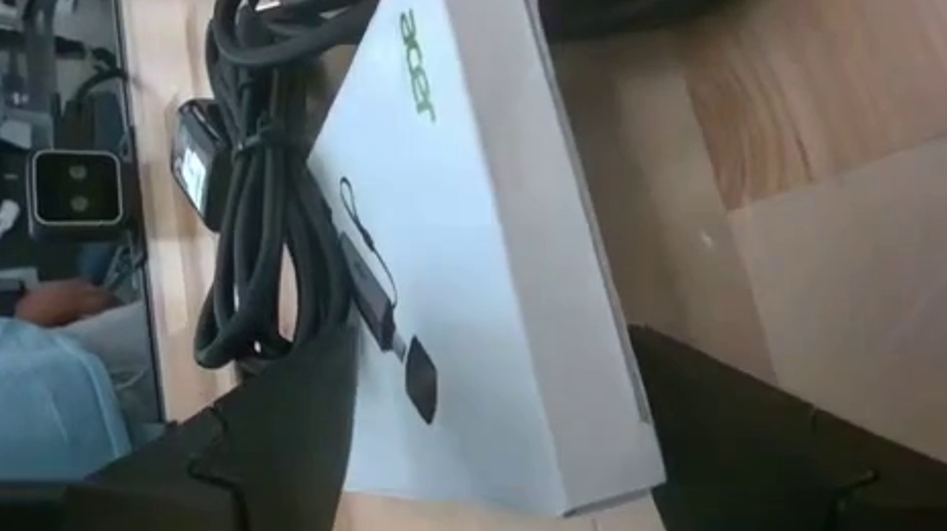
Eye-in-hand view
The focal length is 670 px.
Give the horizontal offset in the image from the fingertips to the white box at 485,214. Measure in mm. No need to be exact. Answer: left 3 mm
